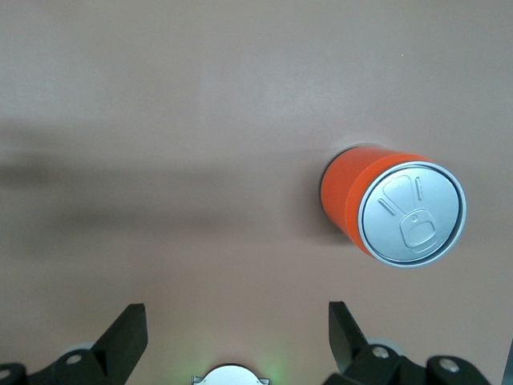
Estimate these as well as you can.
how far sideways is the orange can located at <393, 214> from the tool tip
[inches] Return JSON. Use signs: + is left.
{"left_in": -8}
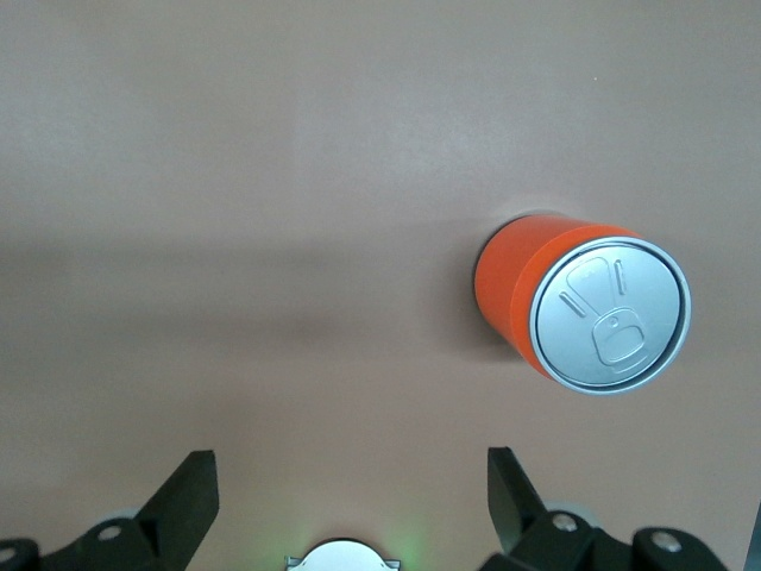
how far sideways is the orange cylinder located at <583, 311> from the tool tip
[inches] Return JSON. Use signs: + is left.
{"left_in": -8}
